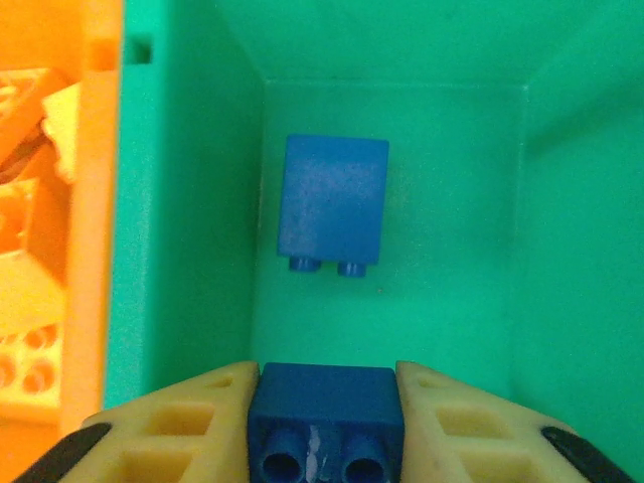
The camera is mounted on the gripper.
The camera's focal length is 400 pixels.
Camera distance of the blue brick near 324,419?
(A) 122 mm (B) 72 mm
B
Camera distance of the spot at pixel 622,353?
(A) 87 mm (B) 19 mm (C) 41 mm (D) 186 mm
A
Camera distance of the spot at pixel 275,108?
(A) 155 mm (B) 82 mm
A
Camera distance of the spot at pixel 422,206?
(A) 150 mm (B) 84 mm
A
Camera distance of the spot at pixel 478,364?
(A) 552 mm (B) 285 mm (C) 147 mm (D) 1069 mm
C
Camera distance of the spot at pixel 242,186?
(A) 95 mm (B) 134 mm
B
